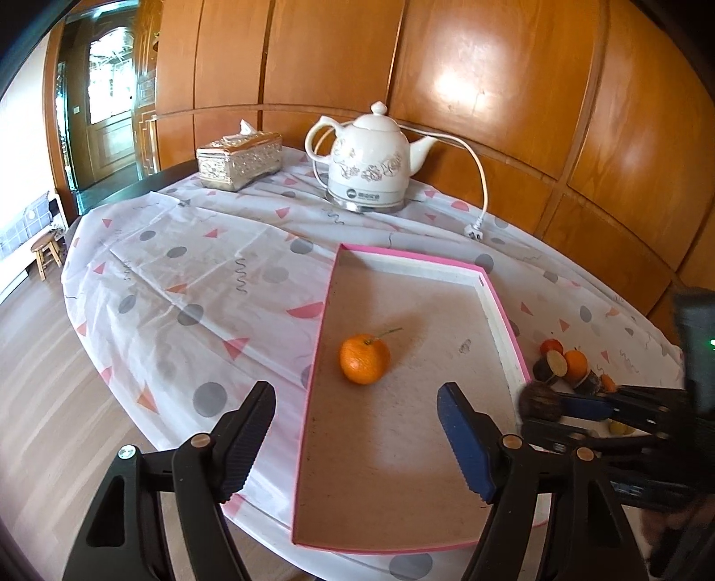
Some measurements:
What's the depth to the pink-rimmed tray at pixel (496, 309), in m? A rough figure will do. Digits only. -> 0.28
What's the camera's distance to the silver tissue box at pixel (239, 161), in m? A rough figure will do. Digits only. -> 0.46
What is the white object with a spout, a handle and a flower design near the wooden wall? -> An electric kettle
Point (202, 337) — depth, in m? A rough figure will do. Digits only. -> 0.23
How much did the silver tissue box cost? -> I can't tell what the tissue box cost from the photo.
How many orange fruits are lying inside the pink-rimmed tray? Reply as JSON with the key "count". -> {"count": 1}
